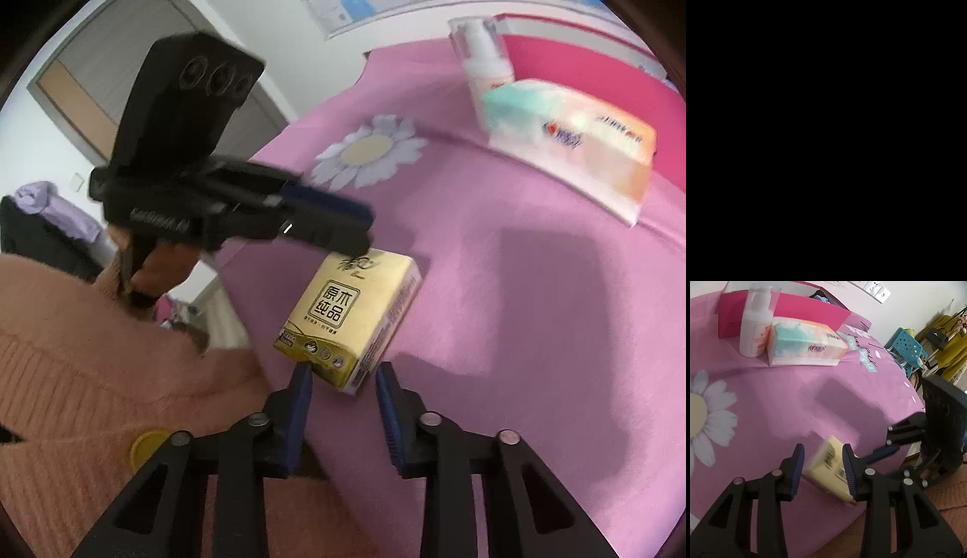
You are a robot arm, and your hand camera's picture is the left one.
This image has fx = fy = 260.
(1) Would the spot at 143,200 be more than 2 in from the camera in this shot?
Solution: yes
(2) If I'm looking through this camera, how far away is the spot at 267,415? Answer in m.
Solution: I'd say 0.079 m.
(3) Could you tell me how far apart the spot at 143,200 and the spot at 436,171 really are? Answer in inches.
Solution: About 7.7 in.
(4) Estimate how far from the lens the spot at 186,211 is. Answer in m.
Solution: The camera is 0.080 m from the spot at 186,211.
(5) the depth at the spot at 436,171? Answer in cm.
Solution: Approximately 18.2 cm.
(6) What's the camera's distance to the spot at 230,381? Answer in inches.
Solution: Approximately 6.3 in.
